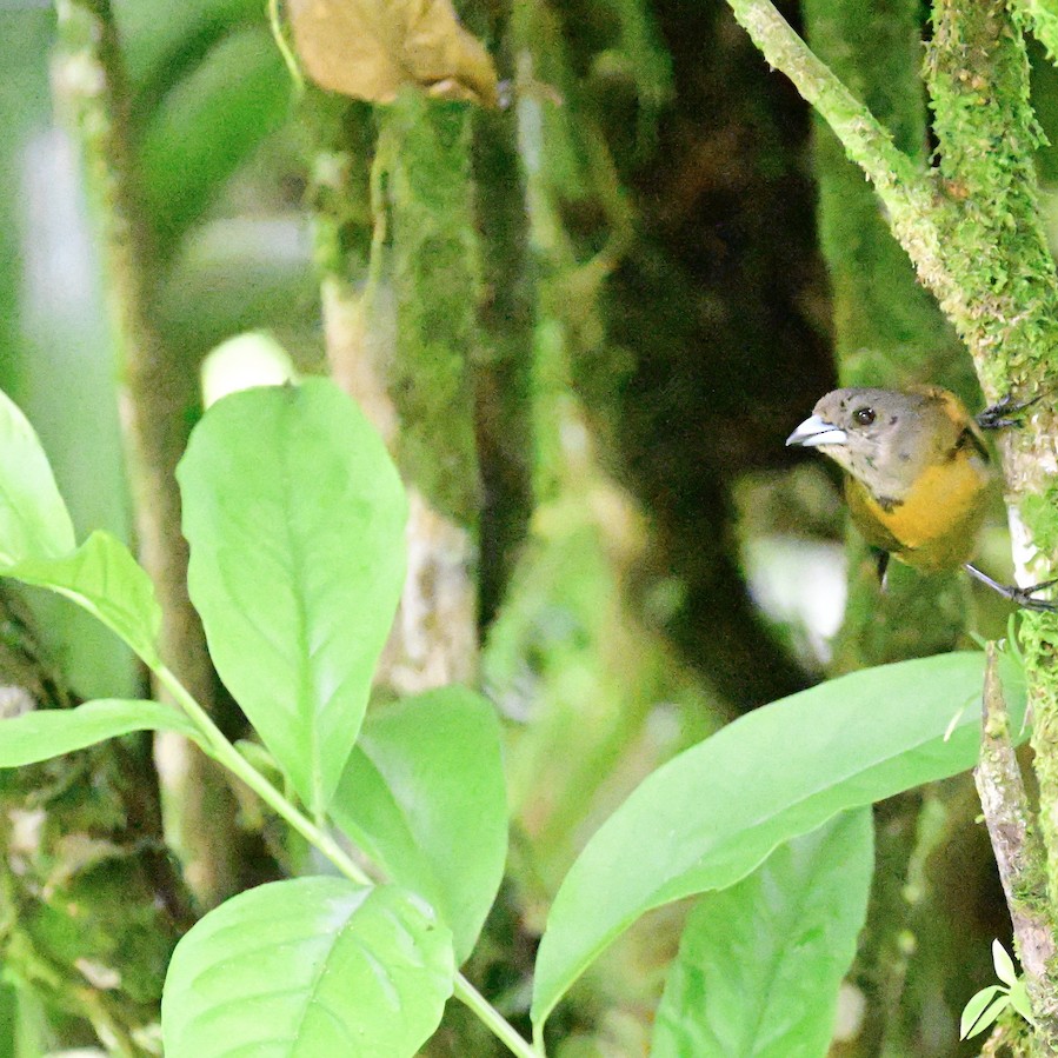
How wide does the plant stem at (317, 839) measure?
0.2 inches
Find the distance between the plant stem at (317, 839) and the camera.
23.1 inches
